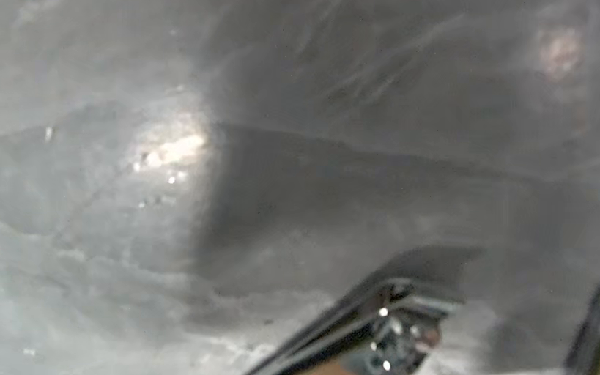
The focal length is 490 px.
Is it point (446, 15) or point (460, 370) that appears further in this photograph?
point (460, 370)

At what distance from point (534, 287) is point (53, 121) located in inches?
3.70

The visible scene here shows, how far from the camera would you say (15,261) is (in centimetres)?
10.5

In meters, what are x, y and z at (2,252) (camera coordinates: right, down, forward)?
(-0.063, 0.012, 0.103)

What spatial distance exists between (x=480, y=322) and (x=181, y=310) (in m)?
0.063

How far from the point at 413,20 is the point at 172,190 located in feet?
0.168

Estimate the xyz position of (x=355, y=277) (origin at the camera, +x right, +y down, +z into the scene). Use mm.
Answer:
(11, 16, 100)

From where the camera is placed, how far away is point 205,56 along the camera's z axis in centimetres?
7.7

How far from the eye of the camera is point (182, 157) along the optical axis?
8.8 cm

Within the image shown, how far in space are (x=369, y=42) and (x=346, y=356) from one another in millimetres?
61

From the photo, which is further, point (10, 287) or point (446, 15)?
point (10, 287)

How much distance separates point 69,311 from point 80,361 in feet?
0.051

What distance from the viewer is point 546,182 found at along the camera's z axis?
0.280 feet

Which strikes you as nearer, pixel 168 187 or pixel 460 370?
pixel 168 187

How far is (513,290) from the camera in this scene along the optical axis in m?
0.099

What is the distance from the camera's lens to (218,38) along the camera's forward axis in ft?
0.248

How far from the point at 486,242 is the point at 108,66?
7.3 cm

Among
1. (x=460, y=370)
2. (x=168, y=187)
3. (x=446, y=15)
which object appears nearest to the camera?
(x=446, y=15)

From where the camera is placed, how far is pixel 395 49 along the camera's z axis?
0.075 m

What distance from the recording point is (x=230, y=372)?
0.387 feet

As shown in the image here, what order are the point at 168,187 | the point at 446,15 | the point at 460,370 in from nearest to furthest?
the point at 446,15 < the point at 168,187 < the point at 460,370

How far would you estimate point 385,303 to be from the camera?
0.328ft

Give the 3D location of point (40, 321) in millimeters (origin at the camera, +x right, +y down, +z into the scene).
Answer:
(-59, 28, 114)
